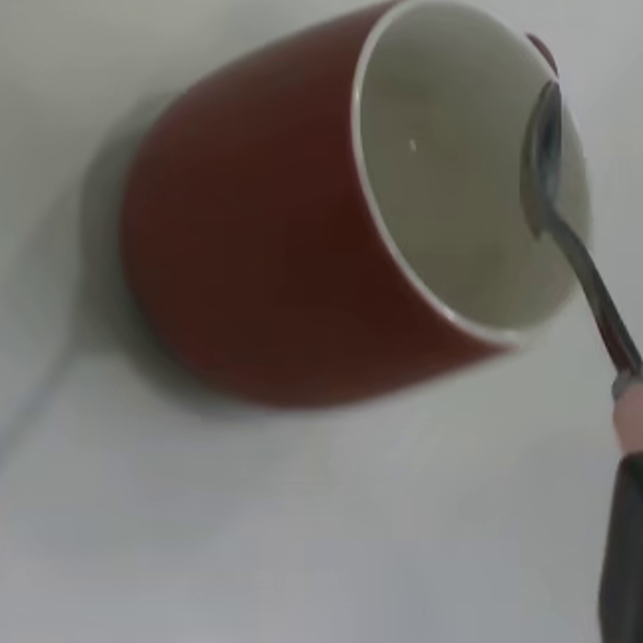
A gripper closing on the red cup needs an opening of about 10 cm.
